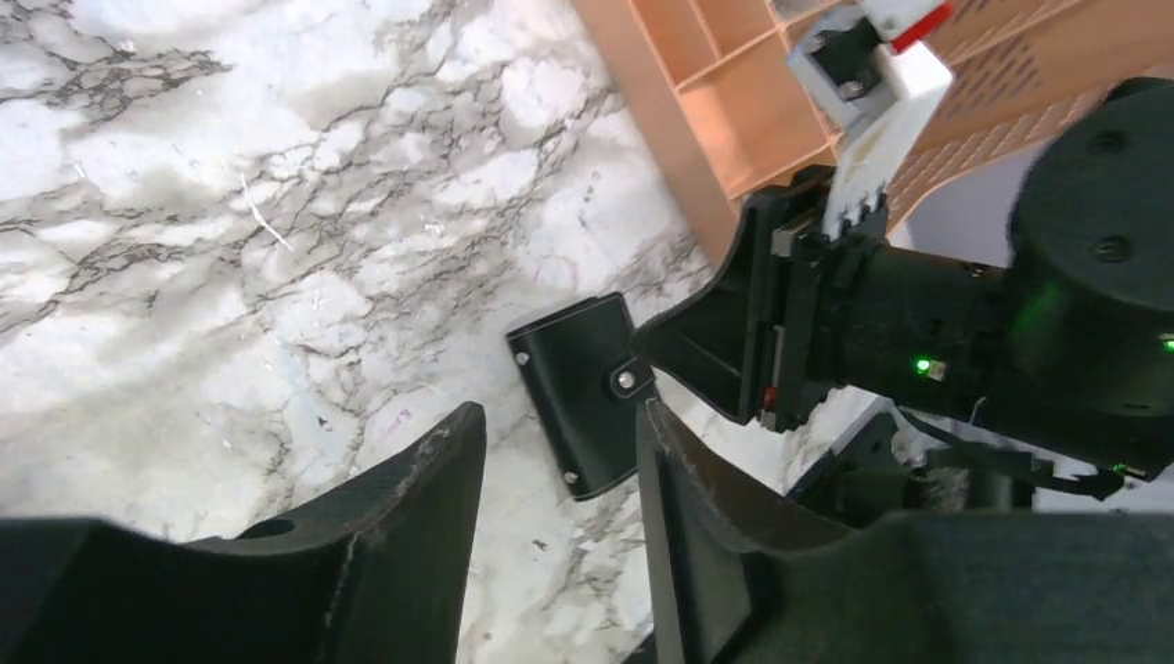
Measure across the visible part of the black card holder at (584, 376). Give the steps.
Real size ≈ 10.4 cm
Edge pixels: (560, 310), (629, 474)
Size in the image = √((629 − 560)² + (474 − 310)²) = 178 px
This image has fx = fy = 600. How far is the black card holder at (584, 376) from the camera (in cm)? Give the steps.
Distance = focal length × real size ÷ size in the image = 600 × 10.4 ÷ 178 = 35.1 cm
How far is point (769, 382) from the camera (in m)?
0.245
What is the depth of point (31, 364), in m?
0.223
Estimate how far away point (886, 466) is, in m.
0.525
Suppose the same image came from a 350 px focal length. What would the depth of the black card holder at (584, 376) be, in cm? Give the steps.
Distance = focal length × real size ÷ size in the image = 350 × 10.4 ÷ 178 = 20.4 cm
